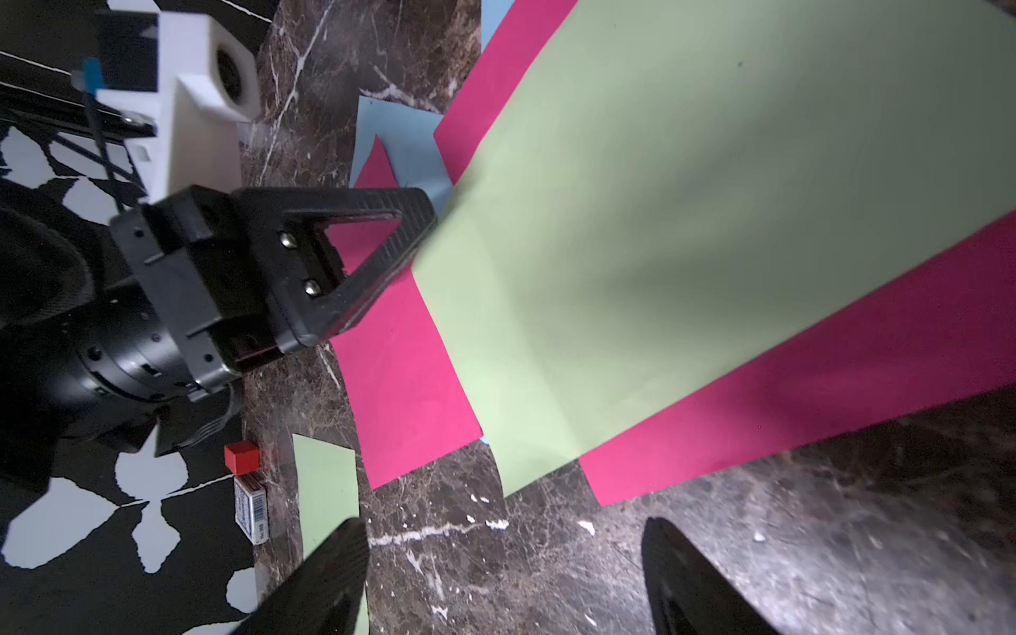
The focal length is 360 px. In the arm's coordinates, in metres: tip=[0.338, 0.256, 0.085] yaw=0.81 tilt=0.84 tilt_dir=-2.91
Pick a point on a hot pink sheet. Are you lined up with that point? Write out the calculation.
Hot pink sheet: at (918, 347)
Going straight down, the gripper lands at: (622, 453)
Gap right in the picture: about 0.079 m
Gap up in the picture: about 0.046 m
Picture right, in the arm's axes = (cos(yaw), sin(yaw)) = (cos(0.81), sin(0.81)) = (0.689, 0.724)
Picture up, in the arm's axes = (-sin(yaw), cos(yaw)) = (-0.724, 0.689)
Move = gap right * picture right + gap up * picture up = 0.079 * (0.689, 0.724) + 0.046 * (-0.724, 0.689) = (0.021, 0.089) m
Goal = tip + move = (0.338, 0.256) + (0.021, 0.089) = (0.359, 0.345) m
Length of the move = sqrt(0.021^2 + 0.089^2) = 0.091 m
Lined up (within 0.02 m)? 0.091 >= 0.02, so no
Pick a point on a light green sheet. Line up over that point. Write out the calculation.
Light green sheet: at (326, 464)
Going straight down, the gripper lands at: (622, 453)
Gap right in the picture: about -0.295 m
Gap up in the picture: about -0.086 m
Picture right, in the arm's axes = (cos(yaw), sin(yaw)) = (cos(0.81), sin(0.81)) = (0.689, 0.724)
Picture up, in the arm's axes = (-sin(yaw), cos(yaw)) = (-0.724, 0.689)
Move = gap right * picture right + gap up * picture up = -0.295 * (0.689, 0.724) + (-0.086) * (-0.724, 0.689) = (-0.141, -0.273) m
Goal = tip + move = (0.338, 0.256) + (-0.141, -0.273) = (0.197, -0.017) m
Length of the move = sqrt((-0.141)^2 + (-0.273)^2) = 0.307 m
Lined up before moving (within 0.02 m)? 0.307 >= 0.02, so no
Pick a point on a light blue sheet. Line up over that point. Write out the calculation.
Light blue sheet: at (404, 126)
Going straight down, the gripper lands at: (622, 453)
Gap right in the picture: about -0.152 m
Gap up in the picture: about 0.169 m
Picture right, in the arm's axes = (cos(yaw), sin(yaw)) = (cos(0.81), sin(0.81)) = (0.689, 0.724)
Picture up, in the arm's axes = (-sin(yaw), cos(yaw)) = (-0.724, 0.689)
Move = gap right * picture right + gap up * picture up = -0.152 * (0.689, 0.724) + 0.169 * (-0.724, 0.689) = (-0.227, 0.006) m
Goal = tip + move = (0.338, 0.256) + (-0.227, 0.006) = (0.111, 0.262) m
Length of the move = sqrt((-0.227)^2 + 0.006^2) = 0.227 m
Lined up before moving (within 0.02 m)? 0.227 >= 0.02, so no
